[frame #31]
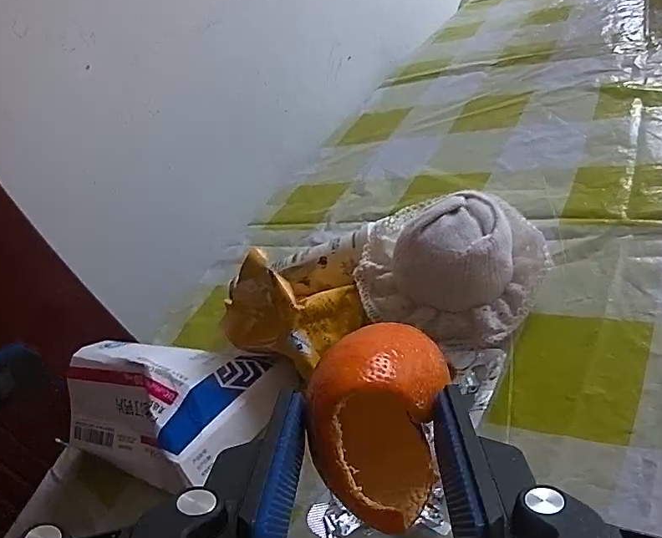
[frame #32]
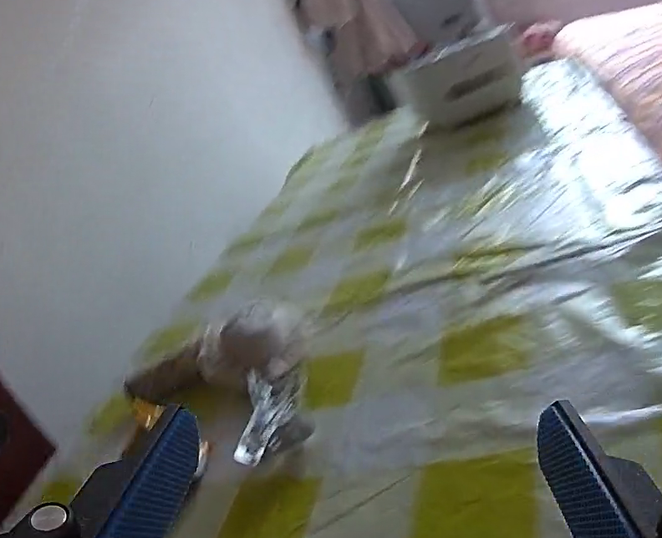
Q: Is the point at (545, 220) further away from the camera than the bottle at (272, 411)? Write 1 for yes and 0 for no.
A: 1
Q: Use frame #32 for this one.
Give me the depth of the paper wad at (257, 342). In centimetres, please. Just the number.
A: 35.4
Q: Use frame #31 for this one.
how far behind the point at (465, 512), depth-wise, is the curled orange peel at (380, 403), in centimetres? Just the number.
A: 3.8
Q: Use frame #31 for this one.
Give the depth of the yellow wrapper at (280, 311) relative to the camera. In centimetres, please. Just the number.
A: 22.1
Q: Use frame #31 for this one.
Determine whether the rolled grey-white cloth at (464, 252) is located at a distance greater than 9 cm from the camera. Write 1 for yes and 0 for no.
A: 1
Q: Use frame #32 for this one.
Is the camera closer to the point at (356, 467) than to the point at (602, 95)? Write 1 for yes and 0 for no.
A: 1
